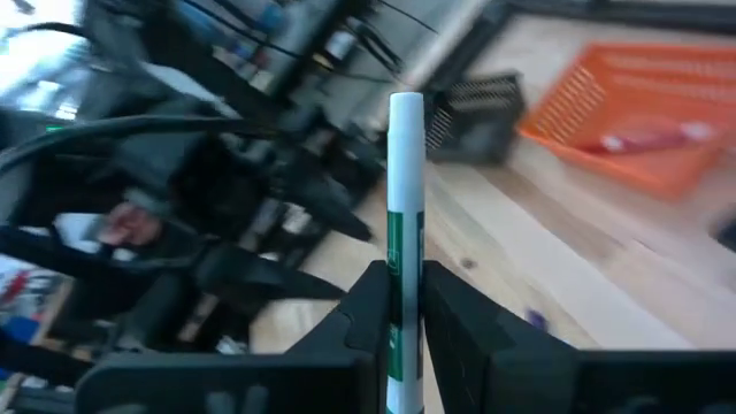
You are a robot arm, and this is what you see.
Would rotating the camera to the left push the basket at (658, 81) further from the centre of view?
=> yes
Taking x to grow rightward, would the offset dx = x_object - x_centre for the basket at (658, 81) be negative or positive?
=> positive
